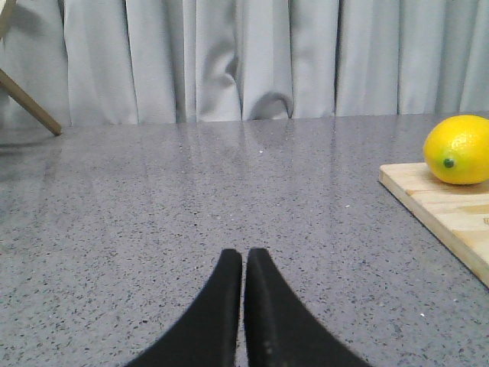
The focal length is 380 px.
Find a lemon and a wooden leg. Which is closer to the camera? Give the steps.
Lemon: at (455, 149), depth ≈ 32.8 cm
Wooden leg: at (16, 92), depth ≈ 56.7 cm
Depths: 32.8 < 56.7
Closer: lemon
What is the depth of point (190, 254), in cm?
29.9
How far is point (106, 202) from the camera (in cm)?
39.7
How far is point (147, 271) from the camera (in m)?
0.279
